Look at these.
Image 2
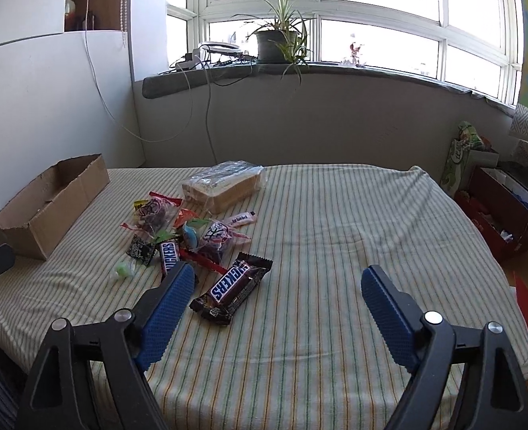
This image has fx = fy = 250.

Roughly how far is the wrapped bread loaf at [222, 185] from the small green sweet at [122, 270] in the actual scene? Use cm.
Approx. 17.3 cm
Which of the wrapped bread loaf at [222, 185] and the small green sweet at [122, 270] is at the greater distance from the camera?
The wrapped bread loaf
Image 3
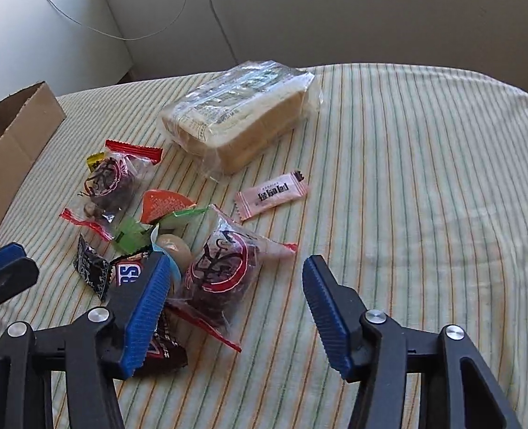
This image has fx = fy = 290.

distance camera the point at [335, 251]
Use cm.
Approx. 16.2 cm
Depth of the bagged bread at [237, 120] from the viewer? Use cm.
Approx. 18.6 cm
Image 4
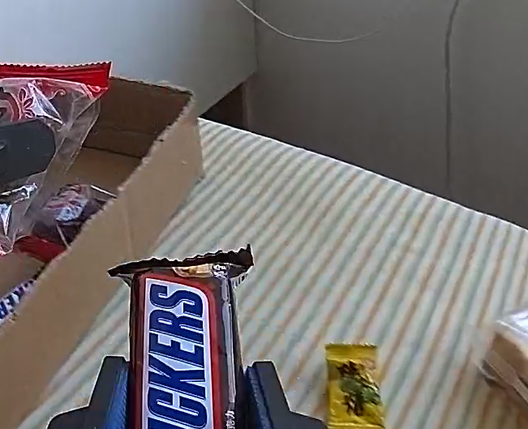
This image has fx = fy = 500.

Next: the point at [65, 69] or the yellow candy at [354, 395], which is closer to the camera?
The point at [65, 69]
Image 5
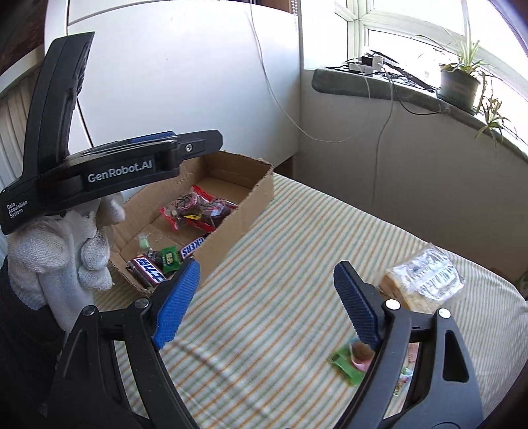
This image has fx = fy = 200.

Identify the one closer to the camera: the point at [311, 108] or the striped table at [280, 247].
The striped table at [280, 247]
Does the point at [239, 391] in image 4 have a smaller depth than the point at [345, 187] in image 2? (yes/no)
Yes
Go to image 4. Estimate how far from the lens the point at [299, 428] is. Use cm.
Approx. 8.8 cm
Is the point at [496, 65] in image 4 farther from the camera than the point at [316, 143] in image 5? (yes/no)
No
